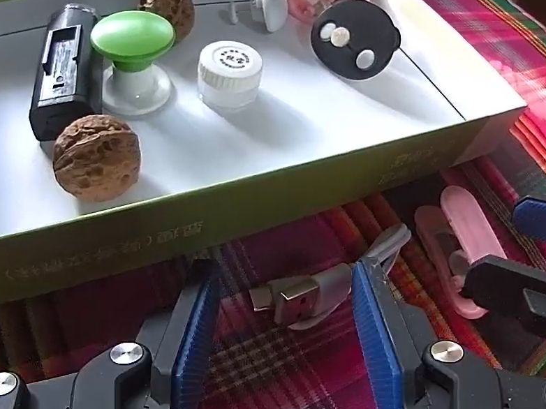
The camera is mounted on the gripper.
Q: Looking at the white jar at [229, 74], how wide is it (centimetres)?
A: 2.6 cm
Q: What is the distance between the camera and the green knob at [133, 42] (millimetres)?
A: 147 mm
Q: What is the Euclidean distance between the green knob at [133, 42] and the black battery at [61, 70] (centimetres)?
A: 3.0 cm
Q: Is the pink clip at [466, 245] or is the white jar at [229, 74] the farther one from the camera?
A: the white jar
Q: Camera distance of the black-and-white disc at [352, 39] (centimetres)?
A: 20.7 cm
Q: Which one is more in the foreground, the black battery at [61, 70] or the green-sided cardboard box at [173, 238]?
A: the green-sided cardboard box
